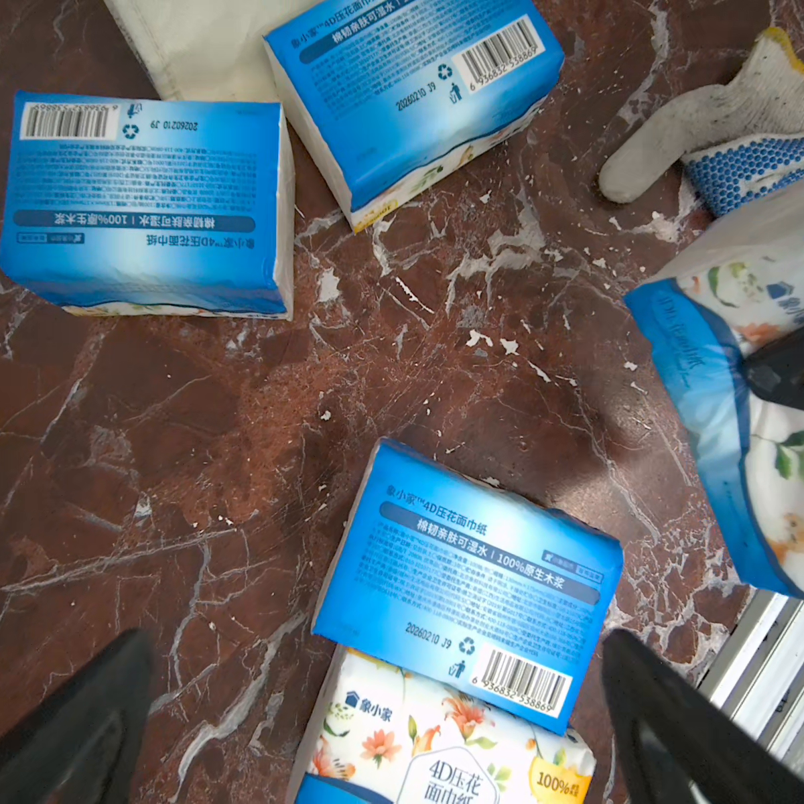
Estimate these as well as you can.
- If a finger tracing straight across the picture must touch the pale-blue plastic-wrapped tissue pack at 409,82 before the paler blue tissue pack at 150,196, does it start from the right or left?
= right
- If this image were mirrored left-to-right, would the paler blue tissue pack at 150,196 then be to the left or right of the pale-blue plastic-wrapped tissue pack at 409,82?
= right
